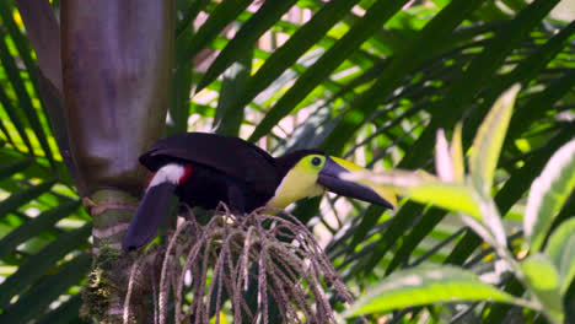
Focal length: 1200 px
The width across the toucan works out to 13 centimetres.
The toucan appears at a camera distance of 212 centimetres.
